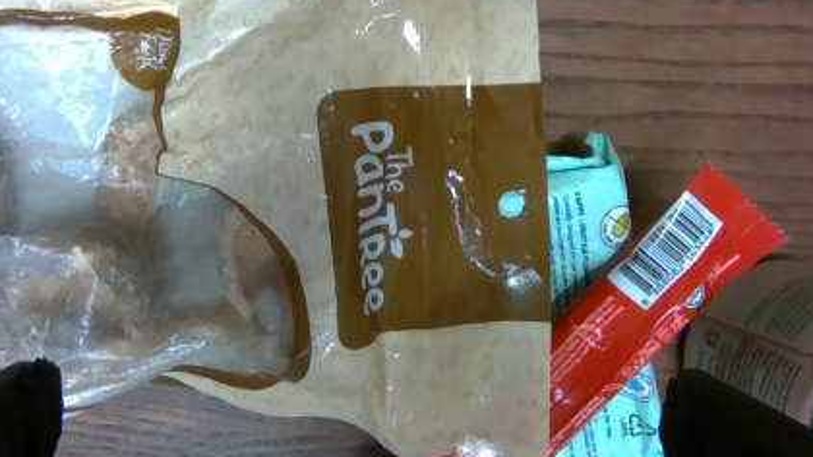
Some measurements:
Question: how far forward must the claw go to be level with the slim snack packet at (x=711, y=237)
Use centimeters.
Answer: about 8.0 cm

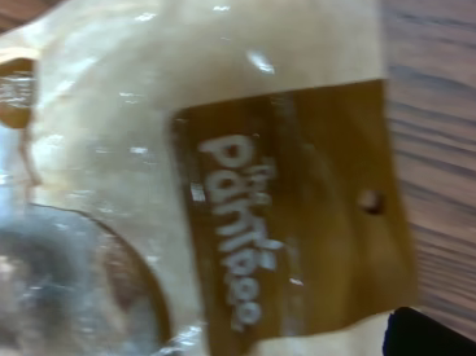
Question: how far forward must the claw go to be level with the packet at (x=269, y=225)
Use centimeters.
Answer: about 4.1 cm

